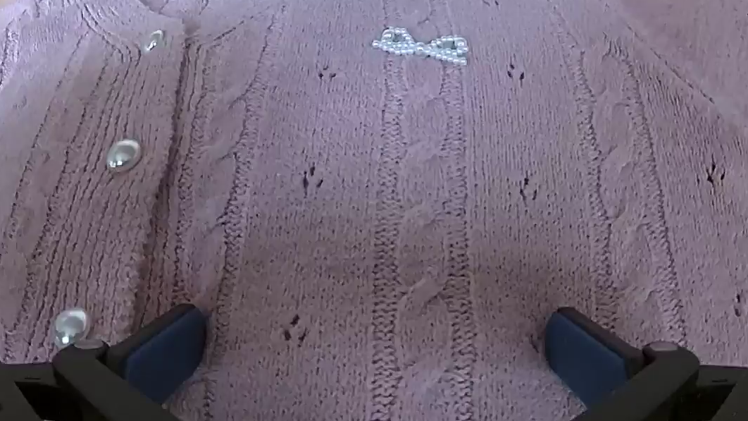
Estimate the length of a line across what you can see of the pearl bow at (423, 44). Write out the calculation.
Physical span ≈ 3.5 cm
Opposite edges: (379, 37), (467, 52)
Apparent span = sqrt((467 - 379)^2 + (52 - 37)^2) = 89 px
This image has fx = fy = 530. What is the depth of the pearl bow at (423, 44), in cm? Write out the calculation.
Distance = focal length * physical span / apparent span = 530 * 3.5 / 89 = 20.8 cm
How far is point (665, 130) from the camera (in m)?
0.167
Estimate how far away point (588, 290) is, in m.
0.143
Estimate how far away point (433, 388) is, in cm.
12.5
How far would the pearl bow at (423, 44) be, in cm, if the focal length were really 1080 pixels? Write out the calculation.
Distance = focal length * physical span / apparent span = 1080 * 3.5 / 89 = 42.5 cm
